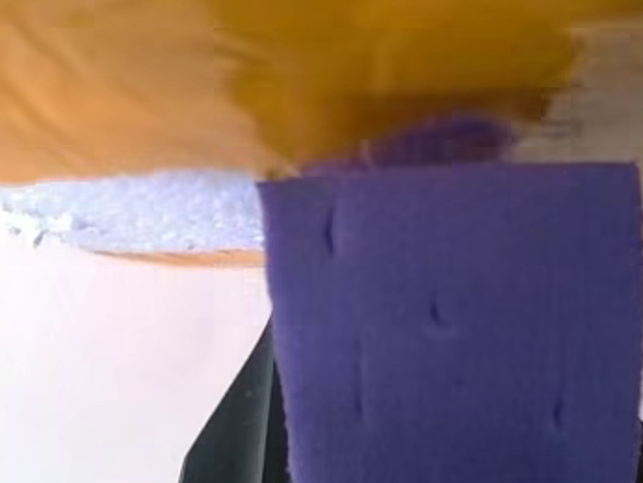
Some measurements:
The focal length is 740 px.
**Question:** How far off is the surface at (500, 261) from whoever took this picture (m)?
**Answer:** about 0.051 m

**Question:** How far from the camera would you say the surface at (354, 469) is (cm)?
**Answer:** about 5.5 cm

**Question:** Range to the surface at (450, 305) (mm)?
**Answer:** about 51 mm

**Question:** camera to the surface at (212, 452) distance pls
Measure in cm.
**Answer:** about 6.9 cm

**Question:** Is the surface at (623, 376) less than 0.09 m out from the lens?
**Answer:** yep

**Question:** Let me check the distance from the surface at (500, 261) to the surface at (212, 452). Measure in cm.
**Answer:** about 3.5 cm

